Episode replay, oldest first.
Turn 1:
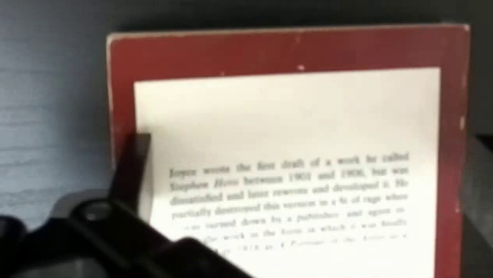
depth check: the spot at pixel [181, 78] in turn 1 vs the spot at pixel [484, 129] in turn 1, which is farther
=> spot at pixel [484, 129] in turn 1
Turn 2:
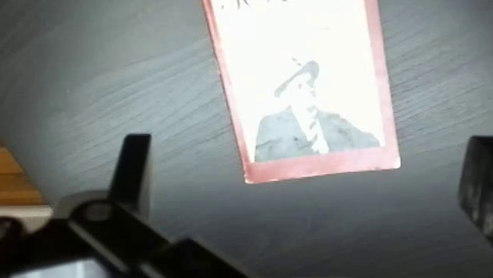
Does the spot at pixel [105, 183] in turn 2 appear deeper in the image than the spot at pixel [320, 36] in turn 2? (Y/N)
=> Y
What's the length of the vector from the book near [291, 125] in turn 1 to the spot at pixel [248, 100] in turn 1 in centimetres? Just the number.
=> 1.5
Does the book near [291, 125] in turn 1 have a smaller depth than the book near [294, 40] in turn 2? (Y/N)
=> Y
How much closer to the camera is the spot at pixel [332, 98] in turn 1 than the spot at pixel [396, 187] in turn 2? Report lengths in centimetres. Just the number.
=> 26.4
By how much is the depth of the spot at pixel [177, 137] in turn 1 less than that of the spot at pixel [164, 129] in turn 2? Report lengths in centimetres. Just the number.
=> 26.0
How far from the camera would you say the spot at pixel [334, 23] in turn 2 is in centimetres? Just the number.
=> 37.7
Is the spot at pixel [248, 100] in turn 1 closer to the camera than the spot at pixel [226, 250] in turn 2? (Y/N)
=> Y
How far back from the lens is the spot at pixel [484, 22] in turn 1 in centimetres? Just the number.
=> 18.9
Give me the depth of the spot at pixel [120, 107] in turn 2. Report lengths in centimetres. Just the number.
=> 41.4
